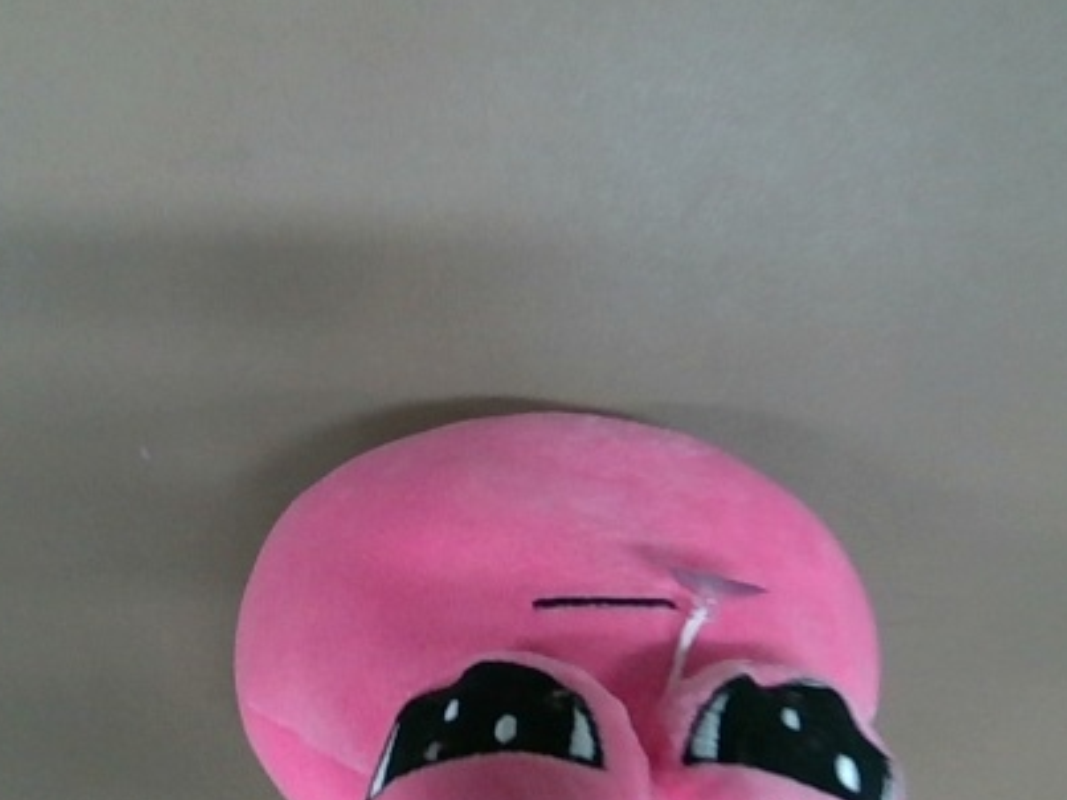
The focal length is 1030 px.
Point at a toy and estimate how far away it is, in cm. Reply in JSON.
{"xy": [544, 642], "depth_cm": 23.4}
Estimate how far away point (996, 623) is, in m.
0.376
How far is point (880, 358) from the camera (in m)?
0.351
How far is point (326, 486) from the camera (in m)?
0.294
